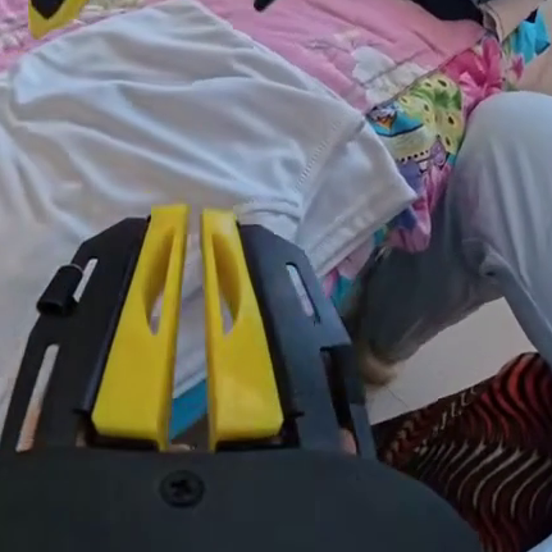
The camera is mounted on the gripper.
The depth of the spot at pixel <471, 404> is 0.301 meters.
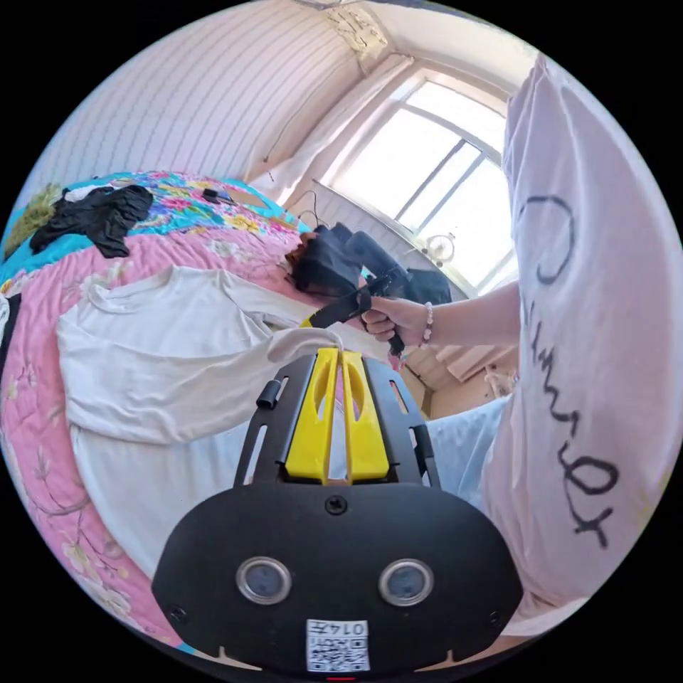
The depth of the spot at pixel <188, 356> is 0.327 meters.
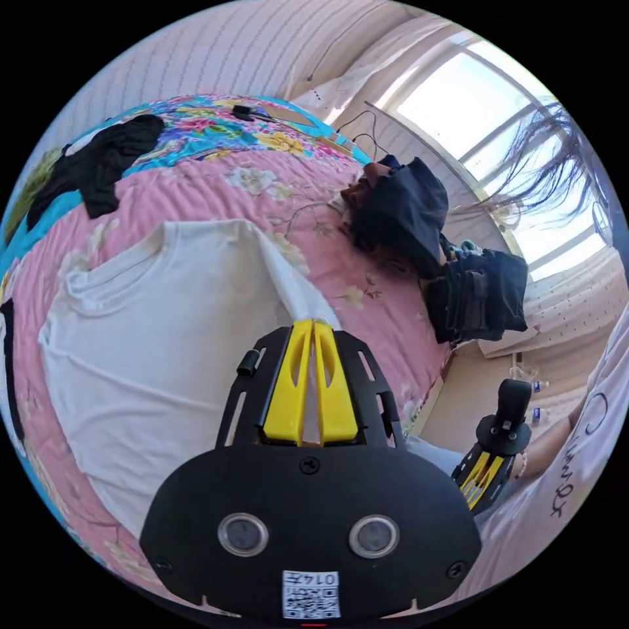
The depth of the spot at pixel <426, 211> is 0.413 meters.
